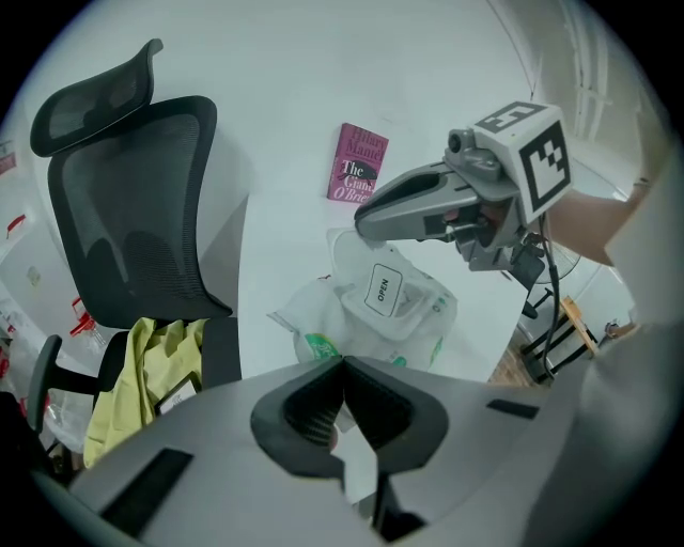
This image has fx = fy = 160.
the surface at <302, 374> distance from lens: 7.8 centimetres
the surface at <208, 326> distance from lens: 26.5 centimetres
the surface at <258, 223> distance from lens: 28.8 centimetres
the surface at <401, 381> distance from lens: 6.8 centimetres
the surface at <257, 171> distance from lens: 39.4 centimetres
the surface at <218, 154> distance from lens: 31.4 centimetres
